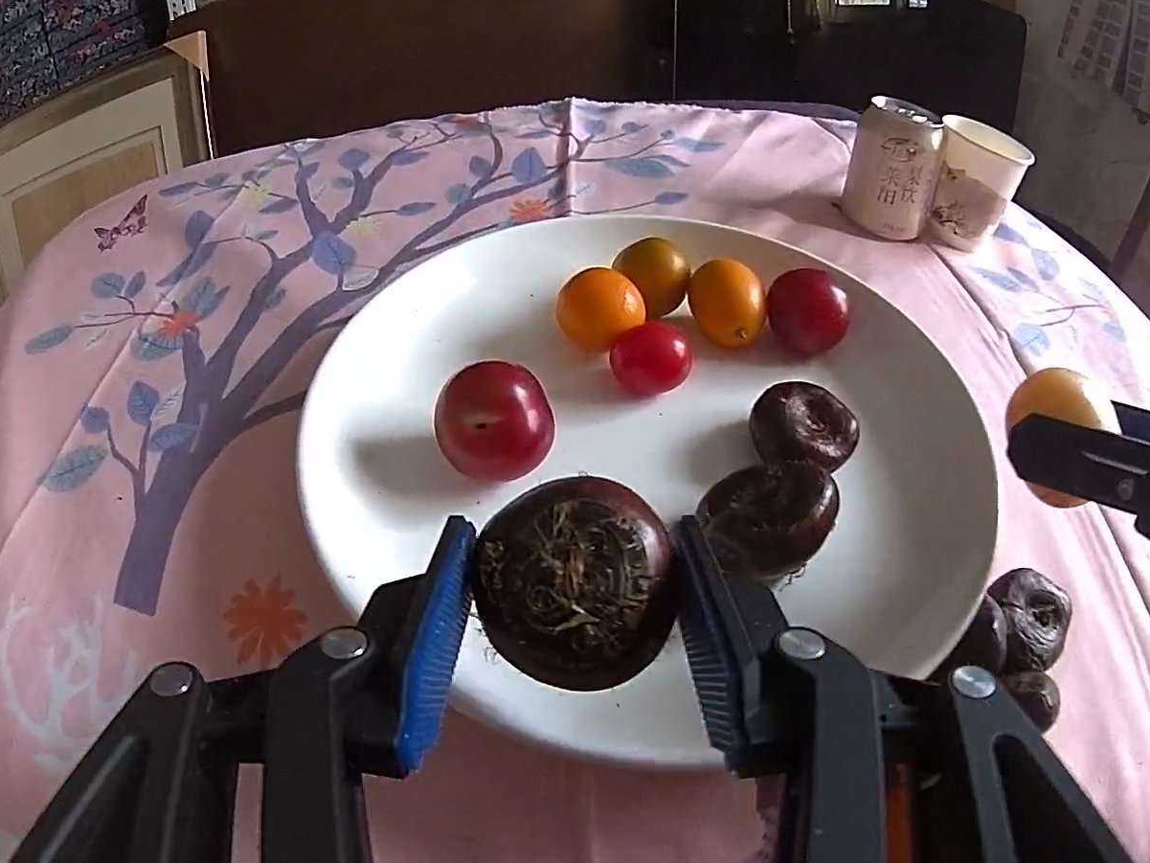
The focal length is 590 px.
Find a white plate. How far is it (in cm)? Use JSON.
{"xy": [894, 585], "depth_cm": 16.6}
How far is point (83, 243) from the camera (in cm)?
36.3
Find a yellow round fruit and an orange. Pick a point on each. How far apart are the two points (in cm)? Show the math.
Yellow round fruit: pixel (655, 265), depth ≈ 25.6 cm
Orange: pixel (602, 305), depth ≈ 23.6 cm
Difference in the image plane ≈ 3.2 cm
Depth difference = 25.6 − 23.6 = 2.0 cm
Distance = √(difference in the image plane² + depth difference²) = √(3.2² + 2.0²) = 3.8 cm
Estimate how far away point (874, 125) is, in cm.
32.0
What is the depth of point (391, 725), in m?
0.065
